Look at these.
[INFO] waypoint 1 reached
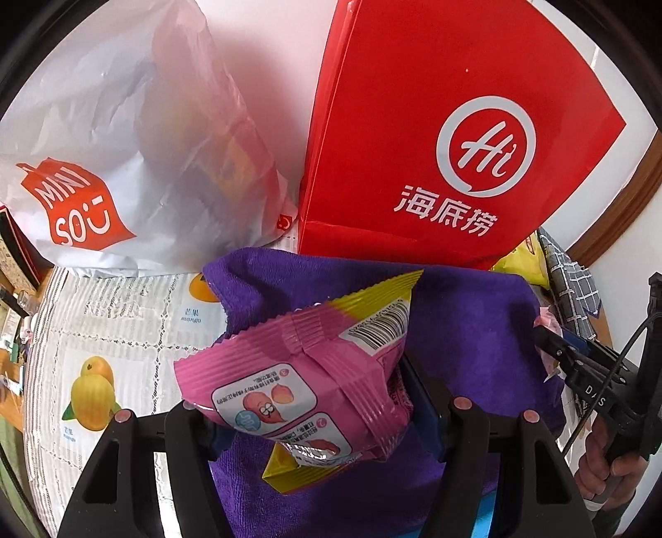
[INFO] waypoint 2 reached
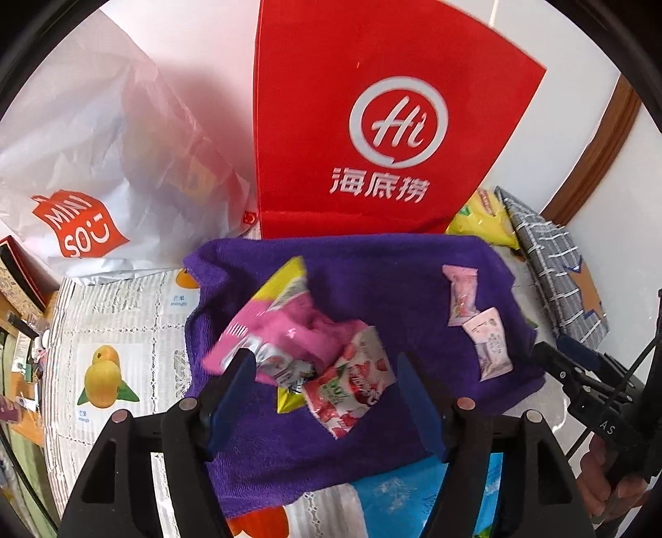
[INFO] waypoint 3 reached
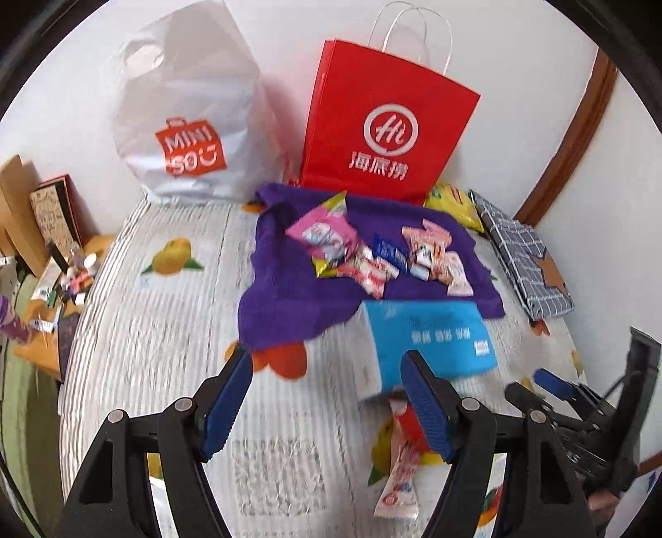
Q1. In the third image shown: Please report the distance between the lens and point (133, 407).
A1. Approx. 173 millimetres.

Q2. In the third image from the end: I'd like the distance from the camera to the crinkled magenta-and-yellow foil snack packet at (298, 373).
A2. Approx. 73 millimetres.

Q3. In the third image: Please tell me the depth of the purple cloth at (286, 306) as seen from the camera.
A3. Approx. 243 millimetres.

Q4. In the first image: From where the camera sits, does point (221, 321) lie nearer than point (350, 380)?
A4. No.

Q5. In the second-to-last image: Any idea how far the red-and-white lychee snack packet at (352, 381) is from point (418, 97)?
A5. Approx. 218 millimetres.

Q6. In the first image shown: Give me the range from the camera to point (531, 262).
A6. Approx. 283 millimetres.

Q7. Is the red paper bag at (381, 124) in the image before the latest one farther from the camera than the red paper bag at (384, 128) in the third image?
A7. No.

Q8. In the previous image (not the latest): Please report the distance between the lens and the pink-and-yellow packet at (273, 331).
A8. Approx. 154 millimetres.

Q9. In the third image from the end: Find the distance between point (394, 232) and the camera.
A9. Approx. 206 millimetres.

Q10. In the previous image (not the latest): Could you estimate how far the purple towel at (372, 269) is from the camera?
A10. Approx. 271 millimetres.

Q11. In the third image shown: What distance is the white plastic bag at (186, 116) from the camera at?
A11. Approx. 217 millimetres.

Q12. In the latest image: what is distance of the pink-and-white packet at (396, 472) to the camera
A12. Approx. 179 millimetres.

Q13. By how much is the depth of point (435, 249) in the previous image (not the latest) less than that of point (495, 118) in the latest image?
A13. 100 millimetres.

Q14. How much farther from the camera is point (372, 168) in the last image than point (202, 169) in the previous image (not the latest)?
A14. 182 millimetres.

